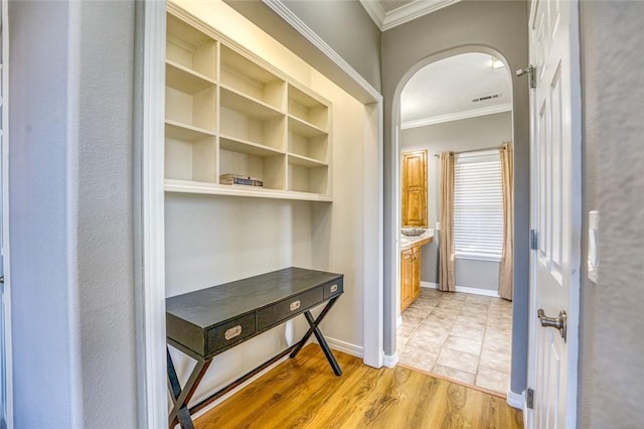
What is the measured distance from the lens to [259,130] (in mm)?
2094

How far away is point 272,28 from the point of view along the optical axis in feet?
4.39

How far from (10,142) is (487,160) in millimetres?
4684

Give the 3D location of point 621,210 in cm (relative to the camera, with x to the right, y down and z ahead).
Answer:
(48, -1, 44)

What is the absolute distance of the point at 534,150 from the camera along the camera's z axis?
4.59 ft

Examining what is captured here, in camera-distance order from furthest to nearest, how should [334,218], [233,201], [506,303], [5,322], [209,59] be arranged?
[506,303] → [334,218] → [233,201] → [209,59] → [5,322]

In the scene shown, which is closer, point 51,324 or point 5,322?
point 51,324

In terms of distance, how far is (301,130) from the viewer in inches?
91.8

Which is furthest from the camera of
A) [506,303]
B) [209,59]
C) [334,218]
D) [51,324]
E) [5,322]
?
[506,303]

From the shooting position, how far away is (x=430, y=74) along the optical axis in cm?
307

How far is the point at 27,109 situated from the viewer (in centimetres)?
87

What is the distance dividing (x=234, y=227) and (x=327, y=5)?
148 cm

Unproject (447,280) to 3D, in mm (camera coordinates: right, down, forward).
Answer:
(1917, 1009, 4250)

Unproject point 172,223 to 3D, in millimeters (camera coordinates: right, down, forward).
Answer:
(-842, 48, 1565)

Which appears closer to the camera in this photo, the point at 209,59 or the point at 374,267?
the point at 209,59

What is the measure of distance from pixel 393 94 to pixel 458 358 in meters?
2.27

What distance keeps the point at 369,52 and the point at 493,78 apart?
1.91m

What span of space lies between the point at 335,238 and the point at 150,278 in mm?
1804

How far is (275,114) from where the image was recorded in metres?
1.97

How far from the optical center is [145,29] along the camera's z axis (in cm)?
77

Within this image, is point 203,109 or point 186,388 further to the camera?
point 203,109

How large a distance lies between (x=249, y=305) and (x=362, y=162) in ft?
4.69

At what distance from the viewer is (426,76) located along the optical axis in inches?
123
